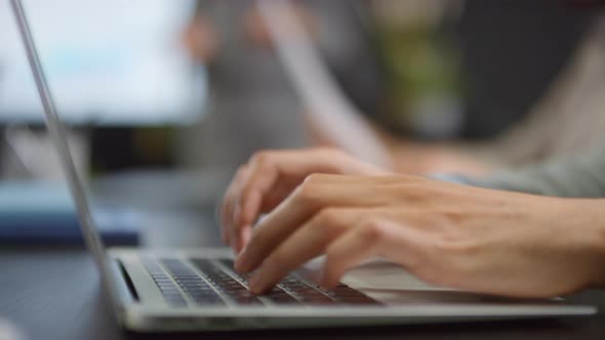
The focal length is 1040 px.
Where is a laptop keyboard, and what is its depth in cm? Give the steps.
Position in the image: (235, 287)
Edges: (149, 272), (378, 303)
Apparent size = √((378 − 149)² + (303 − 272)²) = 231 px
Real size ≈ 11.0 cm
Depth = focal length × real size / apparent size = 1040 × 11.0 / 231 = 49.5 cm
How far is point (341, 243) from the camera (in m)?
0.469
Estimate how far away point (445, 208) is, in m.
0.504
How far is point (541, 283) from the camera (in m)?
0.478
